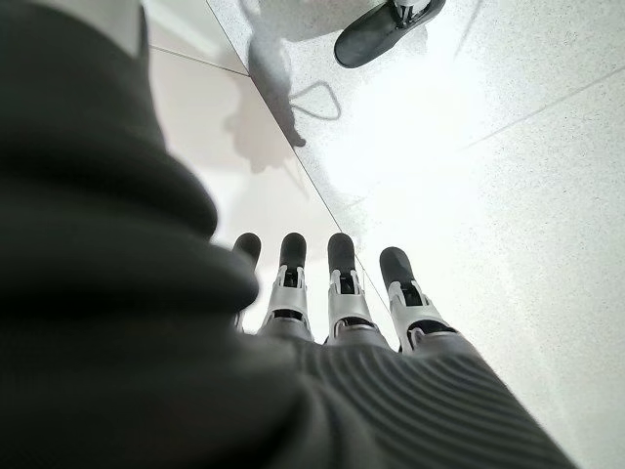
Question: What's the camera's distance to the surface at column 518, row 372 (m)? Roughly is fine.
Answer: Approximately 0.64 m.

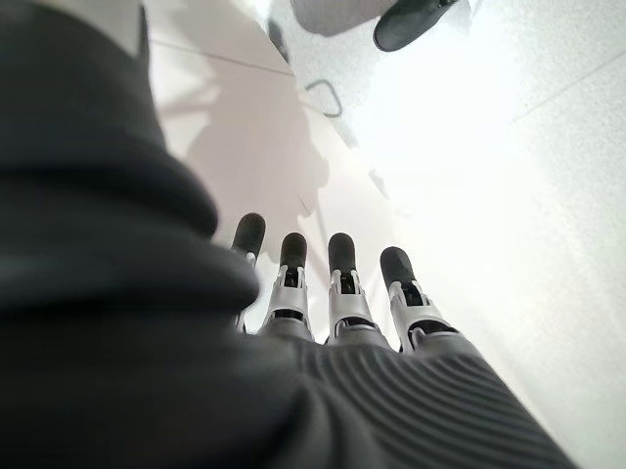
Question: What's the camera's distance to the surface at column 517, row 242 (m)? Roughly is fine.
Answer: Approximately 0.58 m.

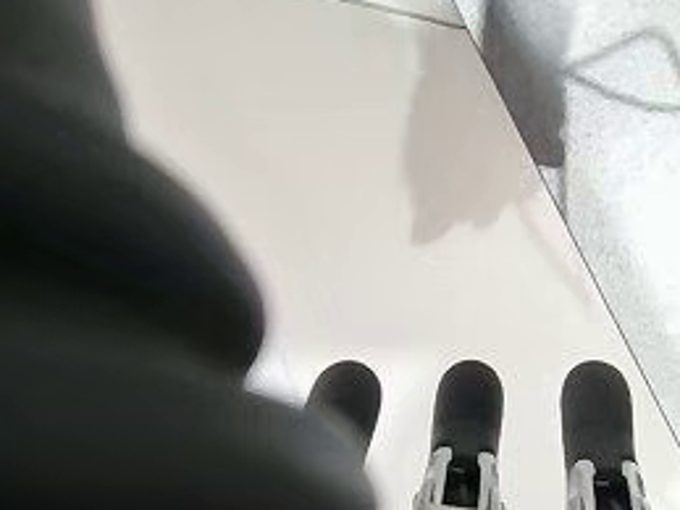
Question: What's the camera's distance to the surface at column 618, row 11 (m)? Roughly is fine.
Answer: Approximately 0.53 m.

